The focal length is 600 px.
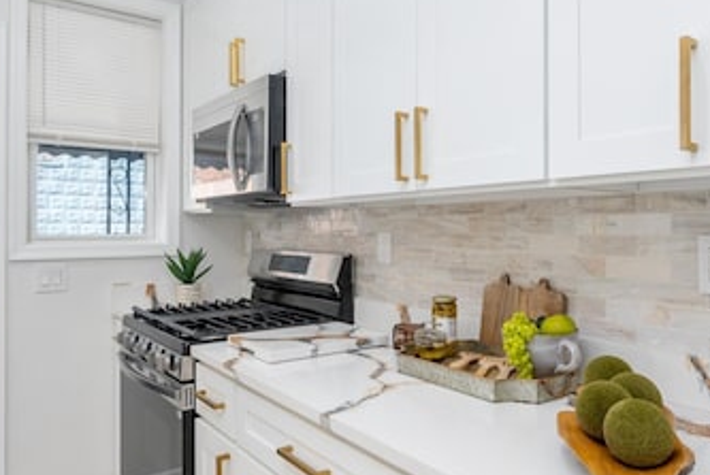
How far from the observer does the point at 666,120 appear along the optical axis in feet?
3.01

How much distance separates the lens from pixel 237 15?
7.53ft

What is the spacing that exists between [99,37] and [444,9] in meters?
2.02

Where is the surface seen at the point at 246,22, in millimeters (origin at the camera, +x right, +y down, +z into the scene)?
(-399, -803, 2223)

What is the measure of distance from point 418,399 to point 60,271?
1961 mm

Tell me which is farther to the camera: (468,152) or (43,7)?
(43,7)

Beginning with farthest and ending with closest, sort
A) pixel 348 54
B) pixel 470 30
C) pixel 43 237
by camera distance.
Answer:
pixel 43 237, pixel 348 54, pixel 470 30

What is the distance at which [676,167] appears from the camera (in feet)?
2.96

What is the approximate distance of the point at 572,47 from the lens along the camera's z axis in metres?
1.06

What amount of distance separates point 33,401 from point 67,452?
0.28 m

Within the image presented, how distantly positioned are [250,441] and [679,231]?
1148 millimetres

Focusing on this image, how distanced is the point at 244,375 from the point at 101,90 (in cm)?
182

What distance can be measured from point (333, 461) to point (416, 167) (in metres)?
0.67

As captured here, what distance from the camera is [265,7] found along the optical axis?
2.09 meters

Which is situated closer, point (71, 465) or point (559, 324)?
point (559, 324)

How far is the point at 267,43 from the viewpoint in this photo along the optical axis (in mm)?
2081

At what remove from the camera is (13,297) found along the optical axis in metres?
2.58

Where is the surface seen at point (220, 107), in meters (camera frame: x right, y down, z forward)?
(-0.51, -0.51, 2.33)

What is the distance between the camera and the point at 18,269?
2.59 m

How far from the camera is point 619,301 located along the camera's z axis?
136cm

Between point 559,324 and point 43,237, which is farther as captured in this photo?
point 43,237

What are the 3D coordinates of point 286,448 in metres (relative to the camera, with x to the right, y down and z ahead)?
(-0.15, 0.48, 1.38)

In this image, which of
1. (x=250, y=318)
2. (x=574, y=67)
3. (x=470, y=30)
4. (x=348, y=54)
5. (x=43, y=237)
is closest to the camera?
(x=574, y=67)
